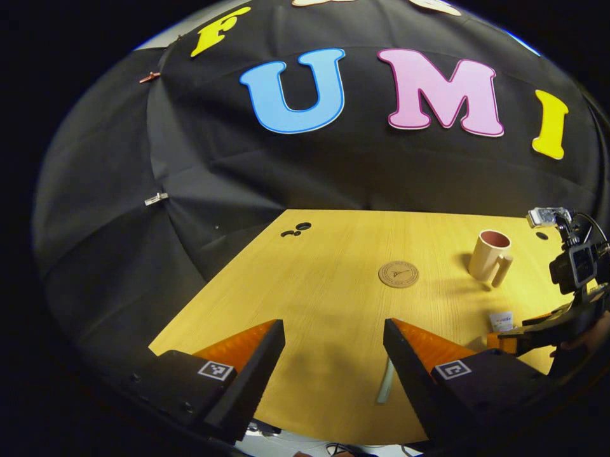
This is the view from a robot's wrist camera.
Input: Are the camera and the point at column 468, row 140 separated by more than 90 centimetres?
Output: Nope
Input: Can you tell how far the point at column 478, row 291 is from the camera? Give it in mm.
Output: About 279 millimetres
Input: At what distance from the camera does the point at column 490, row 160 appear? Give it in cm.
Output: About 38.2 centimetres
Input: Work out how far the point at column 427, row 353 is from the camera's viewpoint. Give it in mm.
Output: About 78 millimetres
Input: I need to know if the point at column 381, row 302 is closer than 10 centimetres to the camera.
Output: Nope
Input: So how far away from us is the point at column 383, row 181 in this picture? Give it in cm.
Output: About 58.3 centimetres
